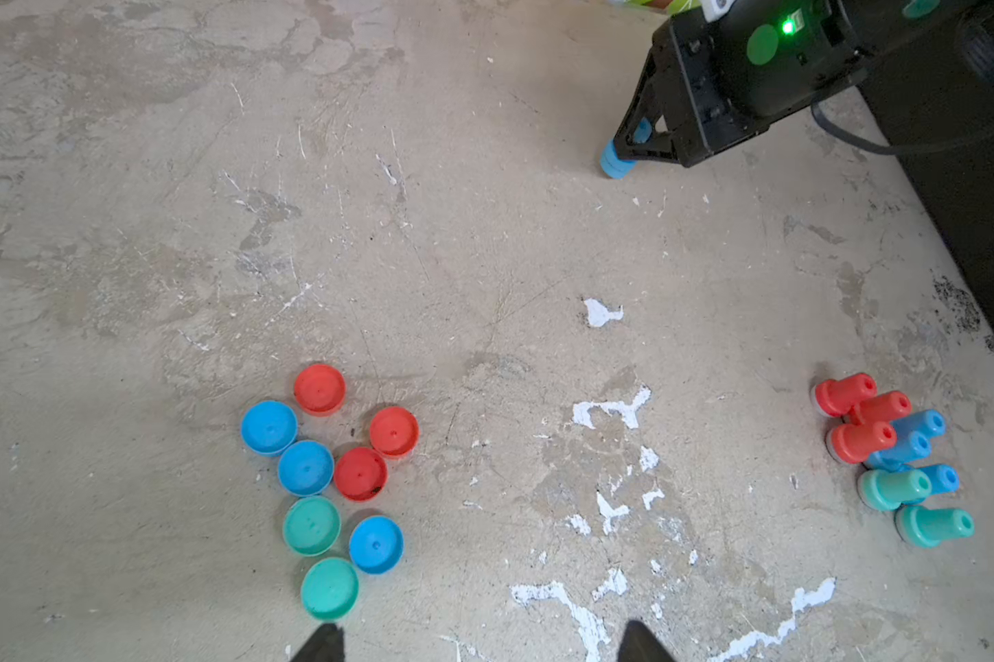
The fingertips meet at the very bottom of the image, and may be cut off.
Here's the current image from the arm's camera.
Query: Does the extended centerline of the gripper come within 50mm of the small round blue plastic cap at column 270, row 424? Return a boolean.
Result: False
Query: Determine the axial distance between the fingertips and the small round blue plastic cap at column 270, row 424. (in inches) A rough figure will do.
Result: 5in or so.
